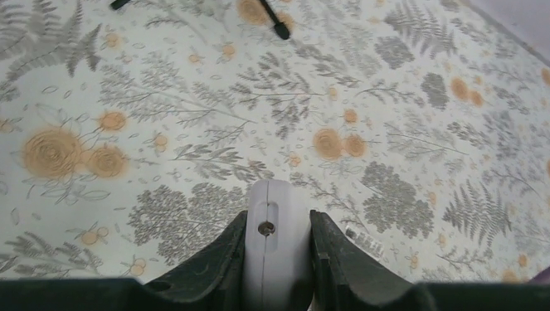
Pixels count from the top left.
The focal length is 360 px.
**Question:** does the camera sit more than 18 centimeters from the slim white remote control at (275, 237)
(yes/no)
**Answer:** No

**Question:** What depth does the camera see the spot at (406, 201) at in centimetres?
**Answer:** 46.0 centimeters

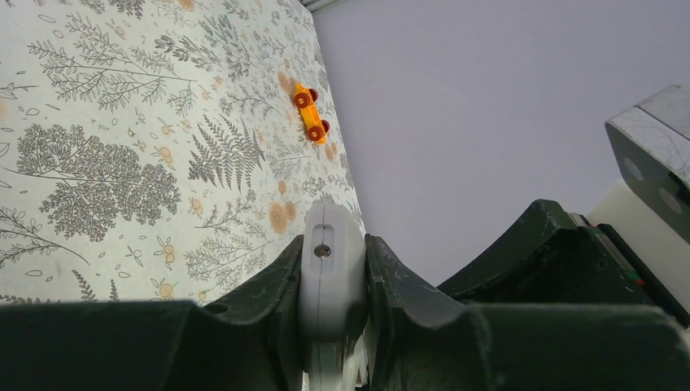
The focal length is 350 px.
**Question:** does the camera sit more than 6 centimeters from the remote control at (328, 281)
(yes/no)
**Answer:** Yes

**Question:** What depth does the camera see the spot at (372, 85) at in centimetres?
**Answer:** 84.5 centimeters

